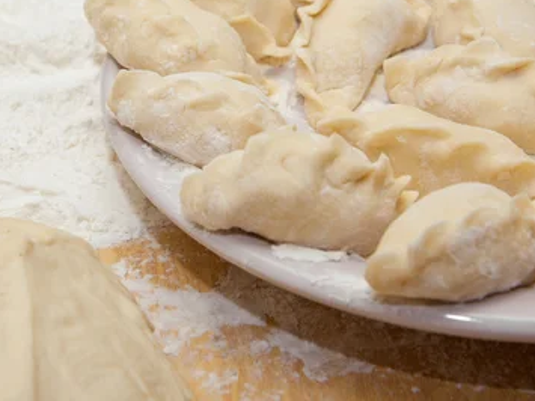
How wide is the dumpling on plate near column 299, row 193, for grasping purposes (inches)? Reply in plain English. Best guess: 1.3 inches.
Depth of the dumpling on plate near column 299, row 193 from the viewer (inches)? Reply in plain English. I'd estimate 16.8 inches.
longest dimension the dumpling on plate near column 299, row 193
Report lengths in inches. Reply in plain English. Maybe 2.7 inches.
